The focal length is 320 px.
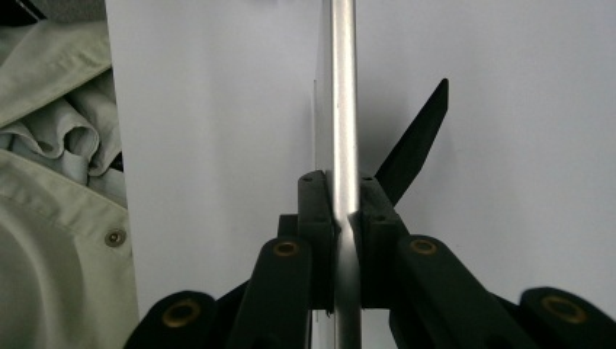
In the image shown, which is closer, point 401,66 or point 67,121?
point 401,66

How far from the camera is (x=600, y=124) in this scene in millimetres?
241

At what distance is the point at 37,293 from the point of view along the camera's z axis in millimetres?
297

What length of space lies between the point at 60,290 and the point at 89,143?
0.497 ft

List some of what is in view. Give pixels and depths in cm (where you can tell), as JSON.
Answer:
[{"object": "light jacket sleeve", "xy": [58, 146], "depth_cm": 32.5}, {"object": "black stand", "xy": [416, 143]}]

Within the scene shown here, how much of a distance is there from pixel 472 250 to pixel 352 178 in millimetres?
204

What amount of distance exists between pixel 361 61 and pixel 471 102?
0.302ft

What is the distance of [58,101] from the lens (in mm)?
330

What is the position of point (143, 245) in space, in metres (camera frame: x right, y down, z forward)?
(-0.132, 0.057, 0.253)

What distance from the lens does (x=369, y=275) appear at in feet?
0.256

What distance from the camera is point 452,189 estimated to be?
0.244m

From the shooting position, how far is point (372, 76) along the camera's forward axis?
0.819 feet

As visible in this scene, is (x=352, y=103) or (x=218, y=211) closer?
(x=352, y=103)

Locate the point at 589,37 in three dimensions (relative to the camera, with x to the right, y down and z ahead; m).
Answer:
(0.218, -0.106, 0.243)

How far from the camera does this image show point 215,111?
254mm

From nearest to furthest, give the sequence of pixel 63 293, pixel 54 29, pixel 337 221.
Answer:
1. pixel 337 221
2. pixel 63 293
3. pixel 54 29

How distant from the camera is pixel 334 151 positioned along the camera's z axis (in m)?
0.085
